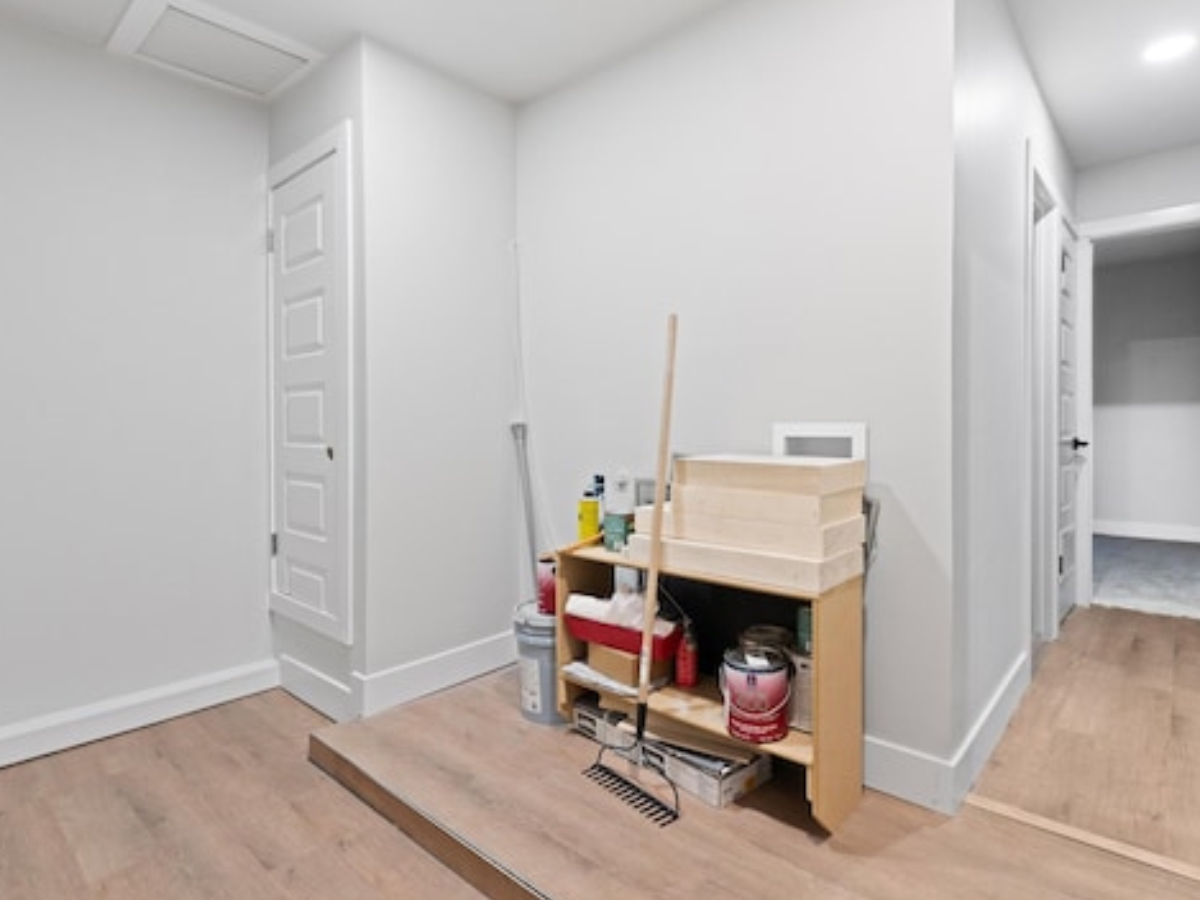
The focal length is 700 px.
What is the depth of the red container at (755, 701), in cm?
180.2
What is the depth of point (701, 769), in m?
1.938
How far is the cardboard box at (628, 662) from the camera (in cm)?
219.4
